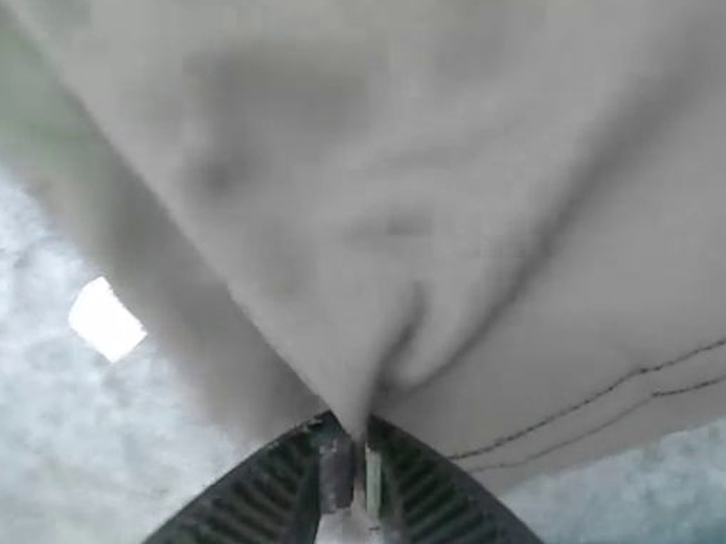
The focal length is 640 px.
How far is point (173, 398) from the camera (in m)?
0.16
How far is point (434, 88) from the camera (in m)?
0.11
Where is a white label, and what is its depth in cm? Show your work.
Location: (106, 321)
Edge pixels: (79, 295), (133, 348)
Size in pixels = √((133 - 79)² + (348 - 295)²) = 76 px
Physical size ≈ 1.7 cm
Depth = focal length × physical size / size in pixels = 640 × 1.7 / 76 = 14.3 cm
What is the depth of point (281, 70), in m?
0.11
